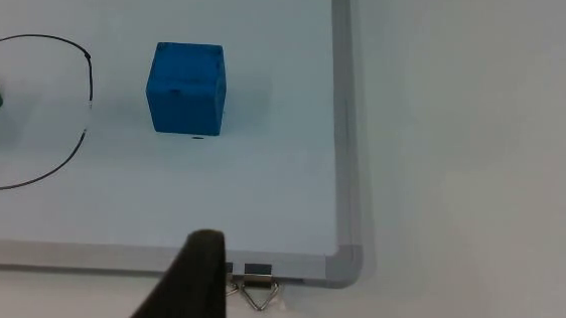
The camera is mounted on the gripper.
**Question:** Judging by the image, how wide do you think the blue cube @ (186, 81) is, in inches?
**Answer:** 2.3

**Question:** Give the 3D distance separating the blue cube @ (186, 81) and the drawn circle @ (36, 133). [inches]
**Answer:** 5.2

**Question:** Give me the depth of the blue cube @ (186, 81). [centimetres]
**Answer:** 42.9

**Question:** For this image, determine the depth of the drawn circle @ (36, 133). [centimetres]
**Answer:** 47.1

